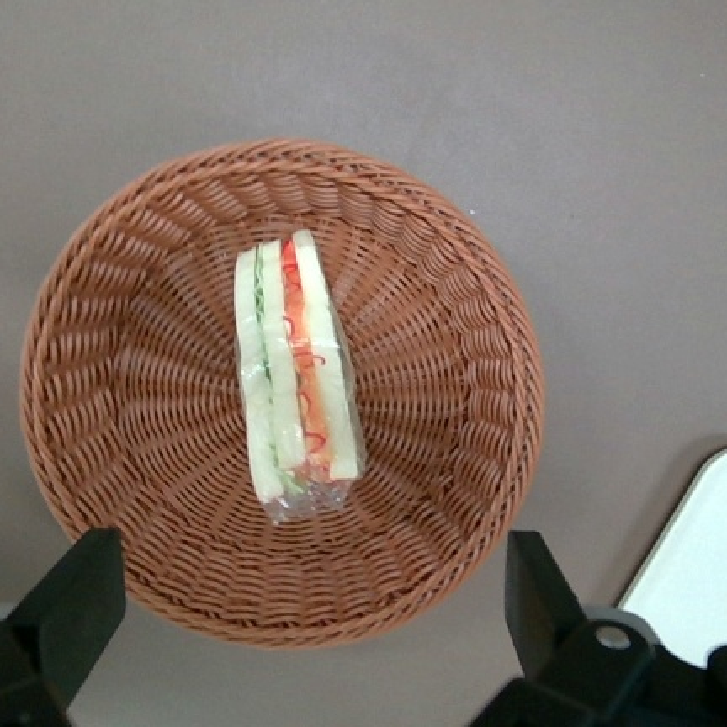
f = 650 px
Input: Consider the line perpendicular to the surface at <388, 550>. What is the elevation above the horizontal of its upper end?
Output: 31°
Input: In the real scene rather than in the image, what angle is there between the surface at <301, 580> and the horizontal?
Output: 56°
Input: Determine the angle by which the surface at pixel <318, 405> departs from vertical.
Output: 46°
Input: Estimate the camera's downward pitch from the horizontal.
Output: 78°
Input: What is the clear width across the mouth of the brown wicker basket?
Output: 10.8 in
